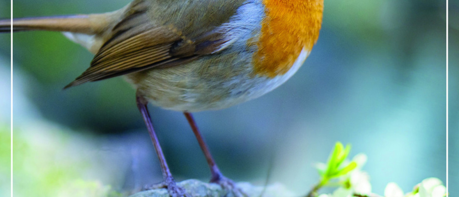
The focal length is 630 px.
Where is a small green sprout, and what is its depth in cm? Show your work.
Pixel: (337, 164)
Edges: (322, 185), (350, 145)
Apparent size = √((350 - 322)² + (185 - 145)²) = 49 px
Physical size ≈ 1.5 cm
Depth = focal length × physical size / apparent size = 630 × 1.5 / 49 = 19.3 cm
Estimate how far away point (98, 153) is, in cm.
24.3
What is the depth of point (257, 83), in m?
0.193
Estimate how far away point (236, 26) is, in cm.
19.1
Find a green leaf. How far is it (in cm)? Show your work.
Pixel: (334, 158)
Edges: (329, 175), (339, 142)
Apparent size = √((339 - 329)² + (175 - 142)²) = 34 px
Physical size ≈ 1.1 cm
Depth = focal length × physical size / apparent size = 630 × 1.1 / 34 = 20.4 cm
